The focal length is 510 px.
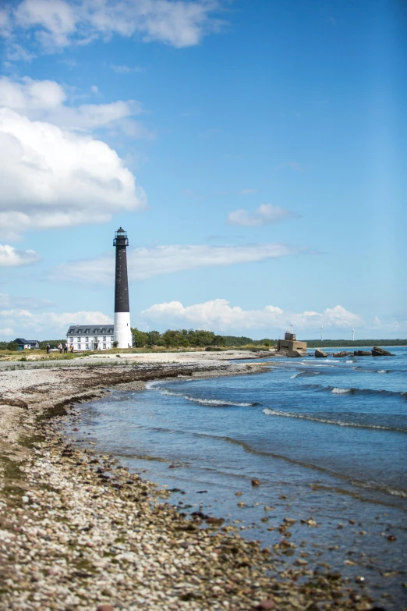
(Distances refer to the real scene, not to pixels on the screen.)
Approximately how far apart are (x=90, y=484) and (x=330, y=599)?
6.56 m

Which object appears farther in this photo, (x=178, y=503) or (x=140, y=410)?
(x=140, y=410)

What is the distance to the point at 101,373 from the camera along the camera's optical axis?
47.1 m

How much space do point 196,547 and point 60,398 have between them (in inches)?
885

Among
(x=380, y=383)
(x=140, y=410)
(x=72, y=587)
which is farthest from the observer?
(x=380, y=383)

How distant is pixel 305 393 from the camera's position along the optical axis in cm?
3441

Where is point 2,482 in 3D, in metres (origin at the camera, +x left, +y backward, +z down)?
(4.16, -10.61, 3.67)

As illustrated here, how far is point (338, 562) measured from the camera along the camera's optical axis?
7980 mm

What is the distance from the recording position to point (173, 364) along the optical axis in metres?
64.5

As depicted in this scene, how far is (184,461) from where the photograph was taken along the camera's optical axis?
14852mm

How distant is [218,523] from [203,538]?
2.99 feet

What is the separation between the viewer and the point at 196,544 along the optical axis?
8.52m

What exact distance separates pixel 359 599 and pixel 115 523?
4437mm

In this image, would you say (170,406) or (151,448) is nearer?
(151,448)

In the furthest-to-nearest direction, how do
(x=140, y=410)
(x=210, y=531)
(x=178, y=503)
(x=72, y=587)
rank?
(x=140, y=410)
(x=178, y=503)
(x=210, y=531)
(x=72, y=587)

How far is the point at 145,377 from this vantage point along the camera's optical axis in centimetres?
4503

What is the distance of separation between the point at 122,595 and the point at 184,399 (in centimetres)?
2459

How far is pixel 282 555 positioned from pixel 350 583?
1251mm

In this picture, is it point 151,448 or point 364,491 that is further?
point 151,448

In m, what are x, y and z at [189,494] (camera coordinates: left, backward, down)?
(0.31, -11.68, 4.30)

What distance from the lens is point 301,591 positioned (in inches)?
274

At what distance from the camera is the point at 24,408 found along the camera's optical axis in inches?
907

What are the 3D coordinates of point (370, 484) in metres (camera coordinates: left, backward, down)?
(-3.99, -12.23, 4.28)
